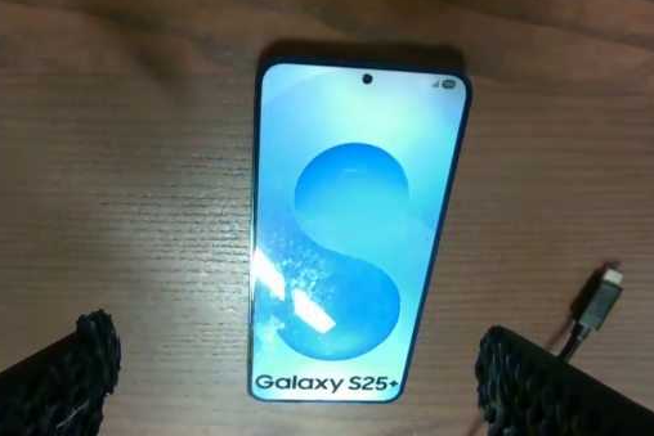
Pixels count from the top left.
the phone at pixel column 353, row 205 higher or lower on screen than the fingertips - higher
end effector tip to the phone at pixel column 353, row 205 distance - 3.0 inches
